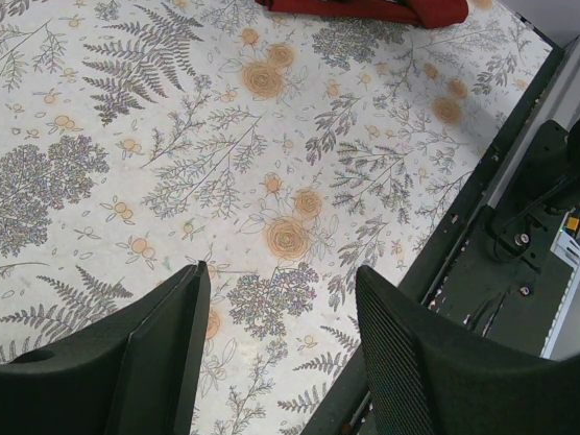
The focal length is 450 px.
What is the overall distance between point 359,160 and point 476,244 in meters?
0.149

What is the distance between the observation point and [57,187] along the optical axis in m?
0.366

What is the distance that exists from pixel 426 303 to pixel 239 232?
18.9 centimetres

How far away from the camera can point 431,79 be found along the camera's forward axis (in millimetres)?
533

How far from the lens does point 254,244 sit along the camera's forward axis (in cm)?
39.8

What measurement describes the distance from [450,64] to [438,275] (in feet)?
0.903

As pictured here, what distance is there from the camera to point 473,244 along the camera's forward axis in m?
0.463

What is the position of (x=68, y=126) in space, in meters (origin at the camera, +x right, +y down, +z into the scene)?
(-0.193, -0.079, 0.387)

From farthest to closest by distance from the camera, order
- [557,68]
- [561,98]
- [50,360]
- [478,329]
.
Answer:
[557,68]
[561,98]
[478,329]
[50,360]

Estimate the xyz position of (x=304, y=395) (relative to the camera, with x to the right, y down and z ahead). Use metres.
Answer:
(0.011, 0.145, 0.364)

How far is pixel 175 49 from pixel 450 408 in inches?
17.78

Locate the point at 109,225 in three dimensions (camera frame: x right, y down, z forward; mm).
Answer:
(-149, 7, 368)

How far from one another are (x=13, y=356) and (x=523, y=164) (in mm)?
530

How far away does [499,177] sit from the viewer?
1.660 ft

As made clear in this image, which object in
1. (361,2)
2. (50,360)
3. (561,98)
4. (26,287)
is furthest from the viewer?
(561,98)

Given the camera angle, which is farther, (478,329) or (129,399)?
(478,329)

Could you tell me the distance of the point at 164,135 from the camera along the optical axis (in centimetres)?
41.0

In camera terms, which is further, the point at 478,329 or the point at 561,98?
the point at 561,98

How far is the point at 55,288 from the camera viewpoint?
0.339m

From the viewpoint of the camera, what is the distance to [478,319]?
43.4 centimetres

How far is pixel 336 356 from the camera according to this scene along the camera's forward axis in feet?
1.258

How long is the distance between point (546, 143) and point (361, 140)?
9.51 inches
